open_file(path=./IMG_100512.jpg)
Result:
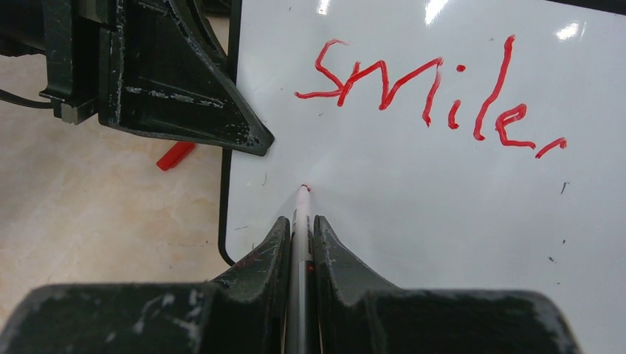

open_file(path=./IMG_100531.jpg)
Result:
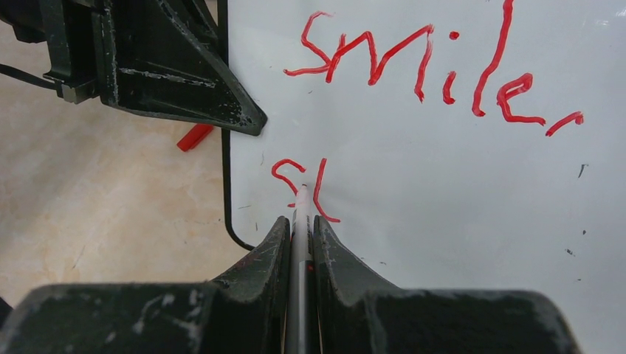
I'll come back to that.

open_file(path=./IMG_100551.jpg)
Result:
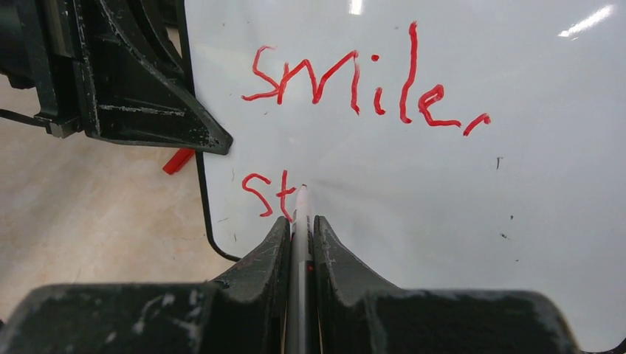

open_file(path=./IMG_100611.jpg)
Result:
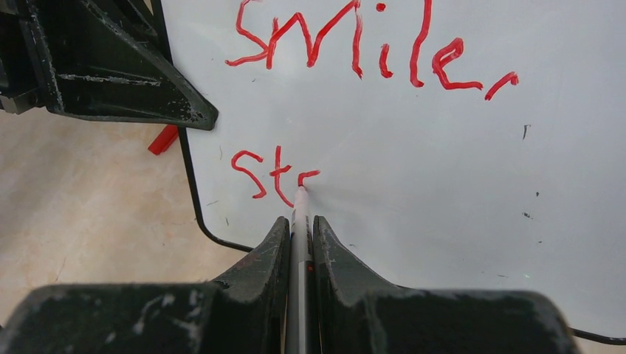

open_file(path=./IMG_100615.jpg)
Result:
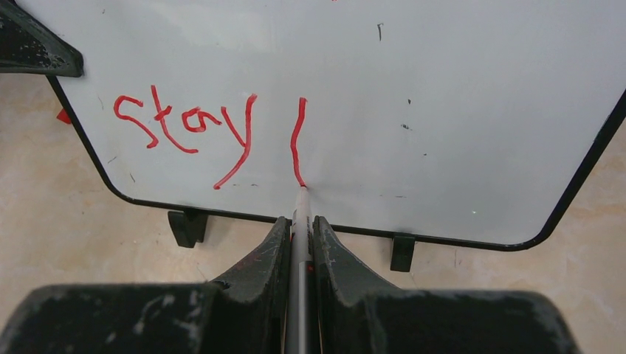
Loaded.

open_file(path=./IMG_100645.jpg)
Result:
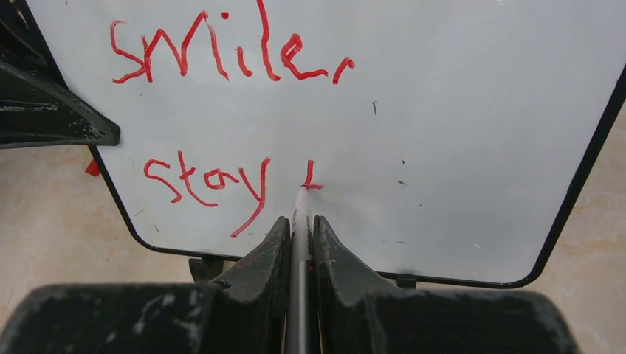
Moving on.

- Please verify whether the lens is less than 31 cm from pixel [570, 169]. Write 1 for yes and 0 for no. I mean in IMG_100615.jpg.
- 1
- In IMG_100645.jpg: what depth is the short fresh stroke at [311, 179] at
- 19.8 cm
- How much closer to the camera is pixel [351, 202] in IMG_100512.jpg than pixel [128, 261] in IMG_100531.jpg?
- 7.5 cm
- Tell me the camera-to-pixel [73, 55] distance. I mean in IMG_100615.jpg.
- 17.2 cm
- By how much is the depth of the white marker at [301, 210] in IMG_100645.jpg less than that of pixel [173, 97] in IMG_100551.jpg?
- 2.9 cm
